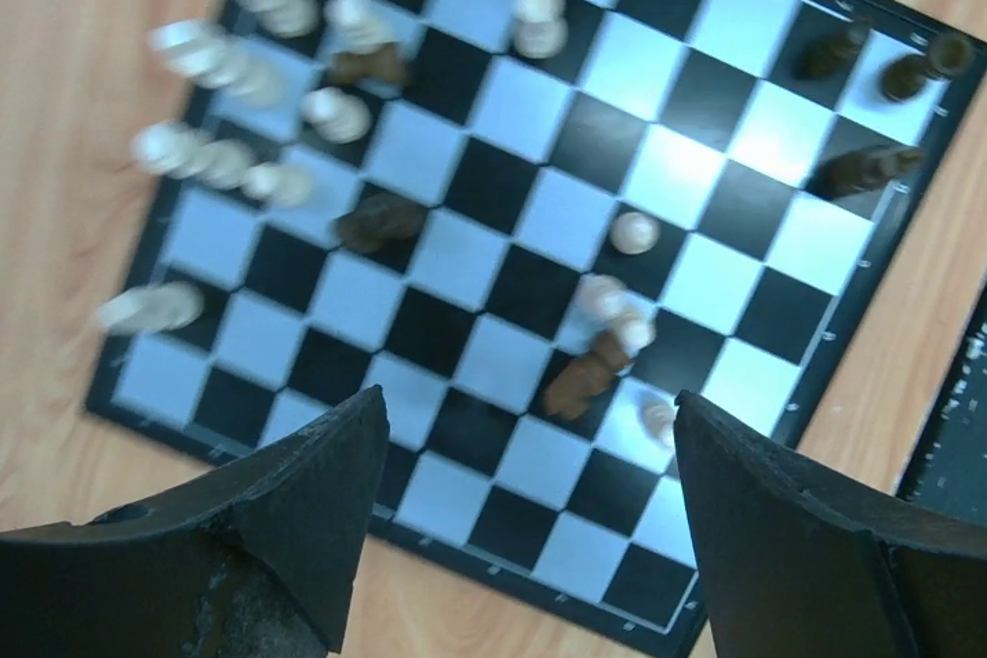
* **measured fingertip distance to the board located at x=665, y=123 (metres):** 0.137
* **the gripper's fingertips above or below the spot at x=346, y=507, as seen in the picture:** above
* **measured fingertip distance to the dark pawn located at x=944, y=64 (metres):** 0.180
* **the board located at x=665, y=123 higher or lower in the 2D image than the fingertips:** higher
